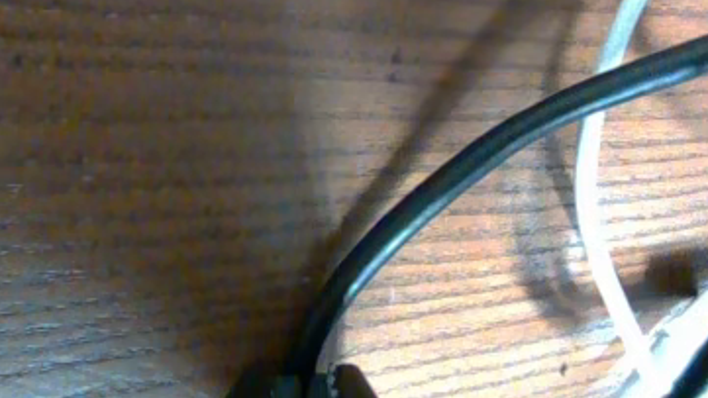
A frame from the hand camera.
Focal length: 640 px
Not the pixel distance, the real one: how far is pixel <114, 308> from pixel <312, 218>?
Straight-line distance, pixel <114, 308> to pixel <312, 218>: 27 millimetres.
Estimate depth: pixel <424, 28>.
The camera is separated from pixel <424, 28> by 79 millimetres.
distance pixel <424, 28> and pixel <285, 6>
Pixel <424, 28> and pixel <285, 6> are 19 millimetres apart.
Nearer to camera: pixel <312, 218>, or pixel <679, 267>?
When pixel <312, 218> and pixel <679, 267> are compared by distance to the camera, the closer is pixel <312, 218>.
does pixel <114, 308> sit closer to the lens than pixel <593, 359> does
Yes or no?
Yes.
Order pixel <285, 6> and pixel <505, 100> by distance to the camera: which is closest?
Between pixel <285, 6> and pixel <505, 100>, the one that comes first in depth is pixel <285, 6>.
What is the Euclidean distance between pixel <679, 267> and pixel <505, 100>?
Between pixel <679, 267> and pixel <505, 100>, the distance is 68 millimetres.
